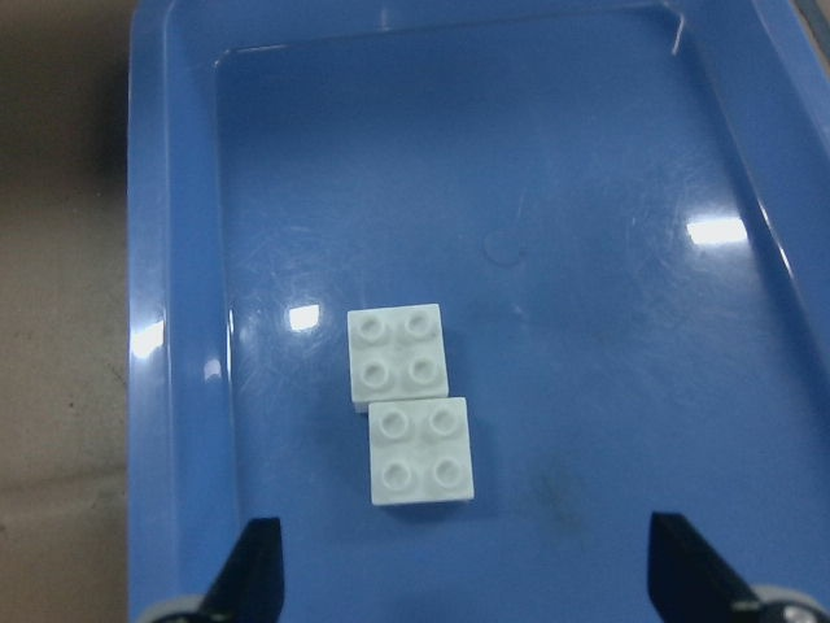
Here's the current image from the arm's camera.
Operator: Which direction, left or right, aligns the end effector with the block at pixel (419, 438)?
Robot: left
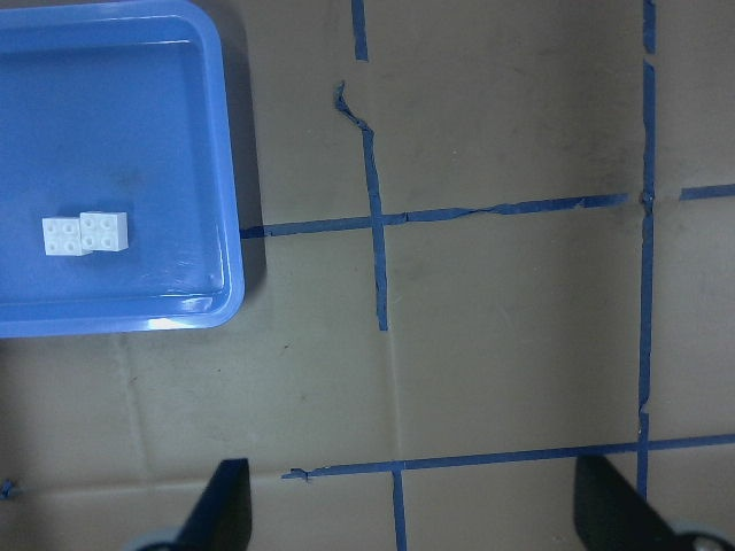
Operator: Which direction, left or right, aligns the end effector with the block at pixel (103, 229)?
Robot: left
